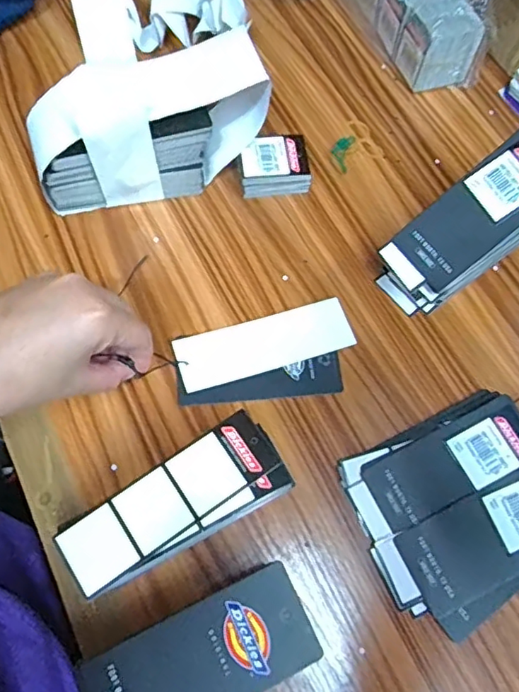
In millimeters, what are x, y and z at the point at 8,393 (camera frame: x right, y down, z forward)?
(-120, 23, 265)

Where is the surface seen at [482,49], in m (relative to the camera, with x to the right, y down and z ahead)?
(0.183, -0.242, 0.454)

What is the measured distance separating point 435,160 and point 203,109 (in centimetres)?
20.0

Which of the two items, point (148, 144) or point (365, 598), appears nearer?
point (365, 598)

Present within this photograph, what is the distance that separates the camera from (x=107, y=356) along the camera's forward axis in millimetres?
337

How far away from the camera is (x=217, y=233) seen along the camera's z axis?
0.41 meters

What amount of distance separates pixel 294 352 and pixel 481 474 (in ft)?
0.46

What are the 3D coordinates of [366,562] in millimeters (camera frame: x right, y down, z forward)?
(64, 129, 330)

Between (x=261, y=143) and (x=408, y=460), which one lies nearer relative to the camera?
(x=408, y=460)

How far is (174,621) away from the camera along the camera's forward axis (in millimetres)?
273

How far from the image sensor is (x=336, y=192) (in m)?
0.43

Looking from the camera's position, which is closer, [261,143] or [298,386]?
[298,386]

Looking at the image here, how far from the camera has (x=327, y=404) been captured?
1.198ft

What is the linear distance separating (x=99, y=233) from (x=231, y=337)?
0.13 meters

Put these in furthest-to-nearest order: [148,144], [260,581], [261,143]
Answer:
1. [261,143]
2. [148,144]
3. [260,581]

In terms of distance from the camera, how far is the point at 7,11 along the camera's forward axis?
1.504 ft

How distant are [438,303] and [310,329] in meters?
0.09

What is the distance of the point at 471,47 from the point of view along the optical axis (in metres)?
0.44

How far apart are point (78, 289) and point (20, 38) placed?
334 millimetres

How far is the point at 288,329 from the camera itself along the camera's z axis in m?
0.38

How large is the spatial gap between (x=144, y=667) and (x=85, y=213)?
0.30 m

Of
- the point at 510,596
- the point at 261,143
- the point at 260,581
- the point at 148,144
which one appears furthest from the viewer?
the point at 261,143

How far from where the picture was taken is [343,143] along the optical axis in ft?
1.46
